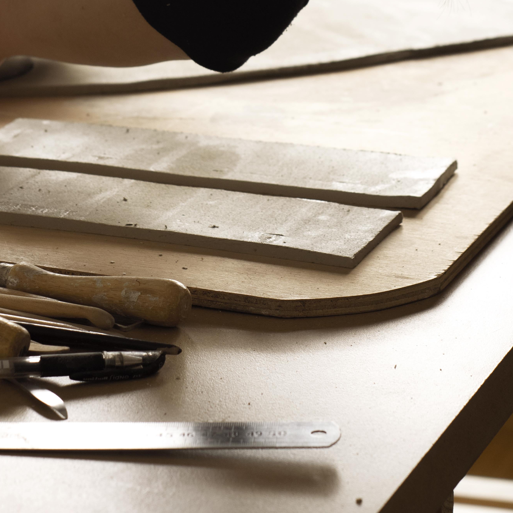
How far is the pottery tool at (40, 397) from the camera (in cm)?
176.3
